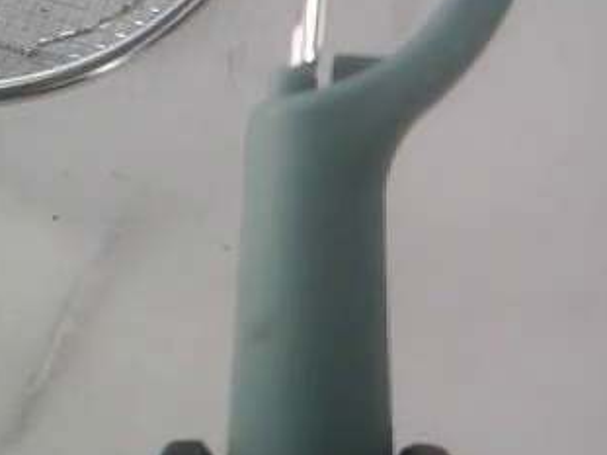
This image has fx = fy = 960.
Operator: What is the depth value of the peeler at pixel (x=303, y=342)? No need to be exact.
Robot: 11cm
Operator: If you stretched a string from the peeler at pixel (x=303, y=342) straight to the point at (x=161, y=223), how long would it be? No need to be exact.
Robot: 22cm
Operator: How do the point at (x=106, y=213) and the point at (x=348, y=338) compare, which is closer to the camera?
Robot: the point at (x=348, y=338)
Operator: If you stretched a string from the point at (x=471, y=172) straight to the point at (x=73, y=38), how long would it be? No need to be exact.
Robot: 14cm
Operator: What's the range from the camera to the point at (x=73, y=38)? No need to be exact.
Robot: 34cm
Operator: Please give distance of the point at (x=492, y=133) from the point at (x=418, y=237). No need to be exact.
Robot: 4cm
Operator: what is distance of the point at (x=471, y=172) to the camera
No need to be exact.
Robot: 32cm
